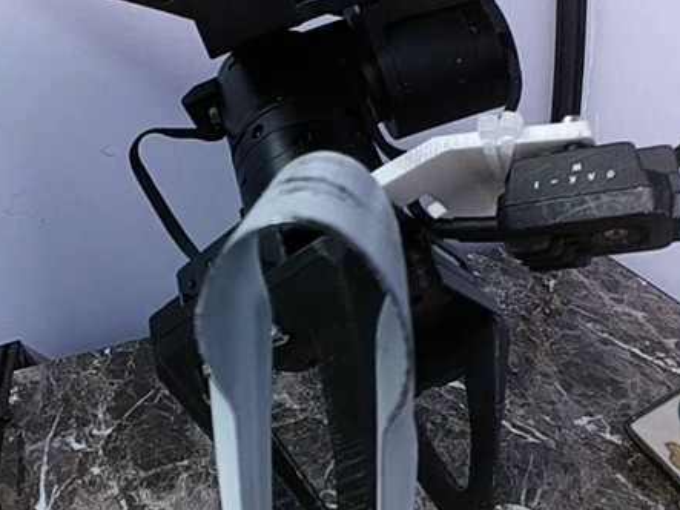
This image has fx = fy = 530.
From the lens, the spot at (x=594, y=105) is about 62.7 centimeters away.
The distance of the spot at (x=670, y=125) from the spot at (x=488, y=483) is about 53.4 centimeters.
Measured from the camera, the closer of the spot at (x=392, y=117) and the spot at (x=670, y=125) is the spot at (x=392, y=117).
